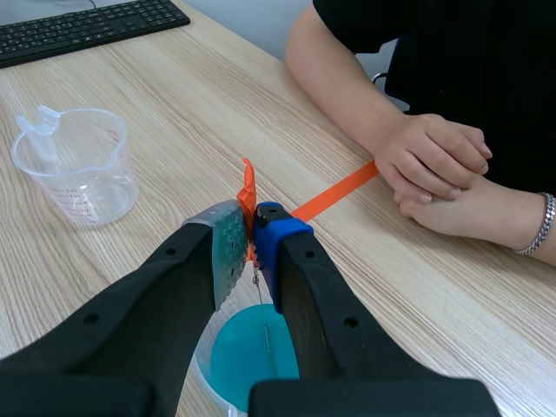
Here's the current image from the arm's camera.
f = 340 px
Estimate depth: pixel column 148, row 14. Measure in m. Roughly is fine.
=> Close to 0.65 m.
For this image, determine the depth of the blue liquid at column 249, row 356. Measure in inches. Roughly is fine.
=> Close to 10 in.
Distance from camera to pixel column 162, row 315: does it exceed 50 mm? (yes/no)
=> yes
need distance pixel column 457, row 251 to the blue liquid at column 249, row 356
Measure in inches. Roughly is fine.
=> Around 9 in.
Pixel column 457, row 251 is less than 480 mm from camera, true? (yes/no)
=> yes
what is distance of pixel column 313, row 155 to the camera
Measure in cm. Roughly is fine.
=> It's about 43 cm away.
